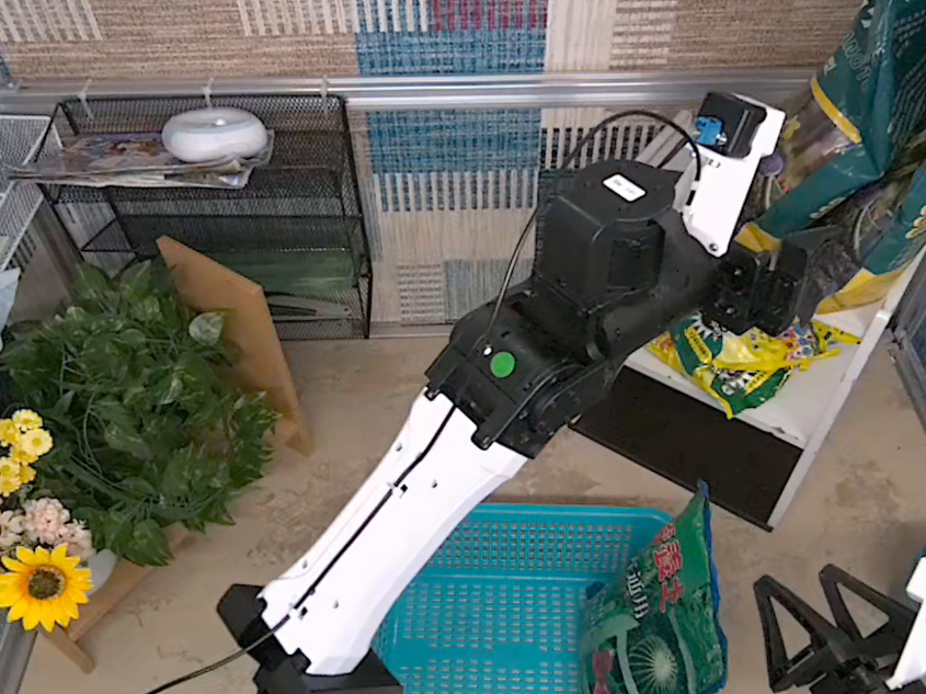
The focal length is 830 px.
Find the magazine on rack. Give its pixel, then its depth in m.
(135, 158), 0.912 m
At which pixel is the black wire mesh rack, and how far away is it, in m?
(294, 228), 1.128 m
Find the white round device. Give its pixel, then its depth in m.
(209, 133), 0.882 m
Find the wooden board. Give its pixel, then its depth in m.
(241, 304), 0.876 m
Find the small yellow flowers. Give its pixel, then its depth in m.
(24, 435), 0.712 m
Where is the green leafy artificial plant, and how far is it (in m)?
(145, 419), 0.788 m
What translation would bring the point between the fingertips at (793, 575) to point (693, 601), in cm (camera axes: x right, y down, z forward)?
-5.9, 3.8, 7.7
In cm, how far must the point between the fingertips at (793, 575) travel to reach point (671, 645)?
14.9
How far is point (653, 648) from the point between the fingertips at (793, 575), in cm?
17.1
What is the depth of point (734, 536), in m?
1.010
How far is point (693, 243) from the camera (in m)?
0.534
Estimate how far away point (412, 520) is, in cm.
48.3
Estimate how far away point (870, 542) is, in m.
1.009
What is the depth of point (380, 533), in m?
0.486
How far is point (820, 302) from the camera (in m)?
0.705
